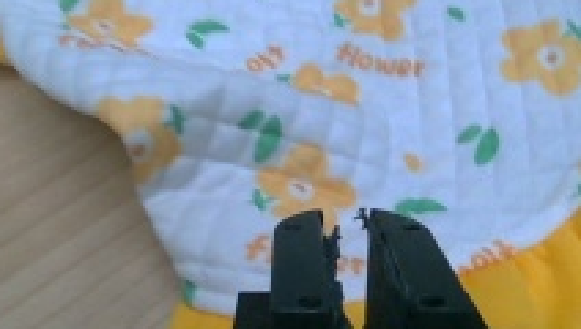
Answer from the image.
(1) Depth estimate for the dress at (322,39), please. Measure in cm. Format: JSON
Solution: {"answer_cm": 21.1}
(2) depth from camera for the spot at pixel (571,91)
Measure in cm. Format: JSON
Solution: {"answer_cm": 19.6}
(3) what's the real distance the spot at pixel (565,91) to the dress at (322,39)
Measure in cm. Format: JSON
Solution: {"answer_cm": 8.2}
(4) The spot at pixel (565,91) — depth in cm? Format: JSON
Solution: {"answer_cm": 19.6}
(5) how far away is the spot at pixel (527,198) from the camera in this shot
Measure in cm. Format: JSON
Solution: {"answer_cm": 17.8}
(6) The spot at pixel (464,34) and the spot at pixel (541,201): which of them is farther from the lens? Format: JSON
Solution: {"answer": "spot at pixel (464,34)"}
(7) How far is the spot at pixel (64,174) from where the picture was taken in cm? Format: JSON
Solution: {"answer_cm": 18.9}
